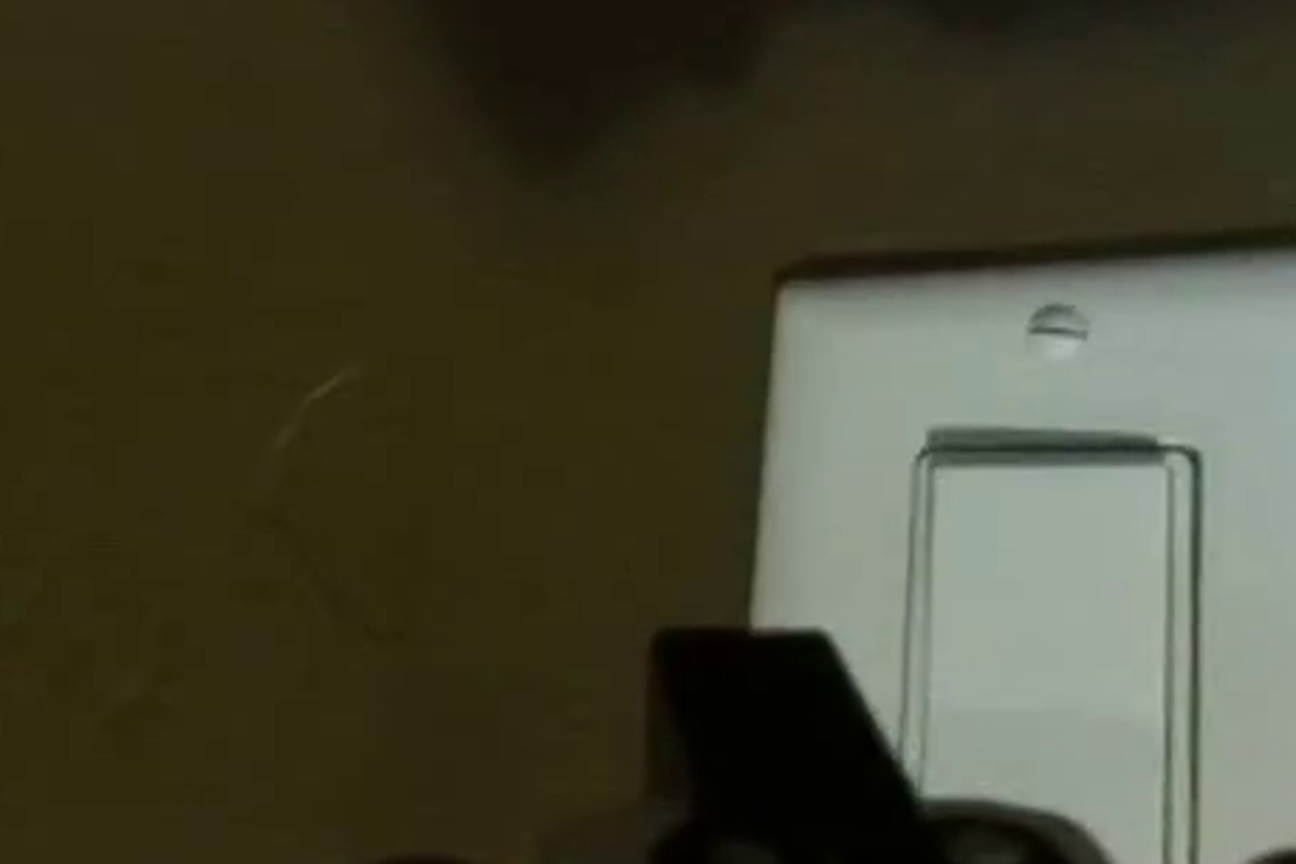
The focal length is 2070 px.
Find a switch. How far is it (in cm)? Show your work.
Pixel: (1048, 591)
Opposite edges: (908, 667), (1190, 671)
Size in the image = √((1190 − 908)² + (671 − 667)²) = 282 px
Physical size ≈ 3.1 cm
Depth = focal length × physical size / size in the image = 2070 × 3.1 / 282 = 22.8 cm
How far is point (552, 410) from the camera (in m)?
0.282
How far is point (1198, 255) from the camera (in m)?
0.250
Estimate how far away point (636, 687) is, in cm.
26.4
